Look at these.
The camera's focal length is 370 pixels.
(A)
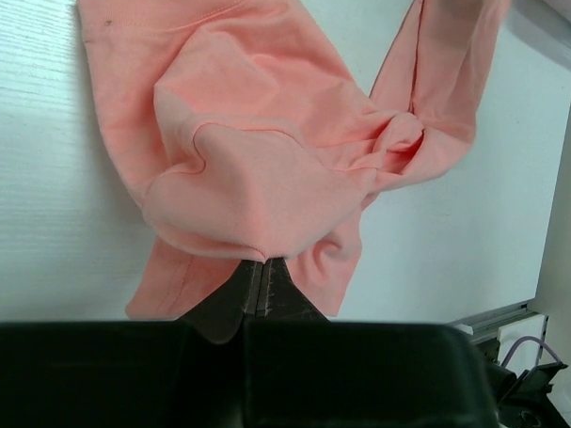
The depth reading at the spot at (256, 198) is 164 millimeters.
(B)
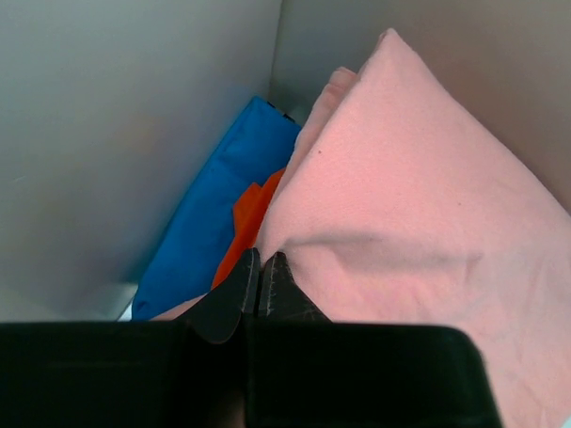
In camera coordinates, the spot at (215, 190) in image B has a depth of 265 millimeters.
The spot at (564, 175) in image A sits 688 millimeters from the camera.
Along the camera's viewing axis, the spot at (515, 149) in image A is 560 millimeters out.
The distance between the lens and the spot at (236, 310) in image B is 85 millimeters.
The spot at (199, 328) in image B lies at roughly 73 millimeters from the camera.
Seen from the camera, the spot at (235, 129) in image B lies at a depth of 272 millimeters.
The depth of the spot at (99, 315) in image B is 259 millimeters.
